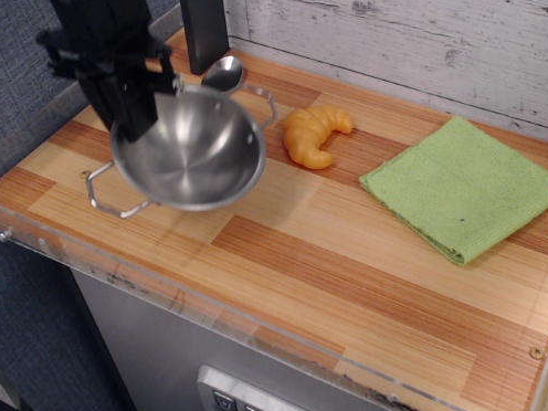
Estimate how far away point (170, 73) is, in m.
0.396
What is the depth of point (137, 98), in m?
0.415
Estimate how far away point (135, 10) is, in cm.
40.8
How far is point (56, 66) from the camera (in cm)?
43.3
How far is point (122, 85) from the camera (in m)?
0.403
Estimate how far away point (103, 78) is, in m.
0.421
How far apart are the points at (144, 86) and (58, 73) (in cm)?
7.2
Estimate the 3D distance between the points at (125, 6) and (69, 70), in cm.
6.4
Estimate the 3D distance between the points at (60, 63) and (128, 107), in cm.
6.2
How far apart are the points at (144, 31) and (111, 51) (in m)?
0.025
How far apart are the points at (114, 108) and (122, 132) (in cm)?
1.7
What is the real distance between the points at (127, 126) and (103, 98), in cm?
2.2
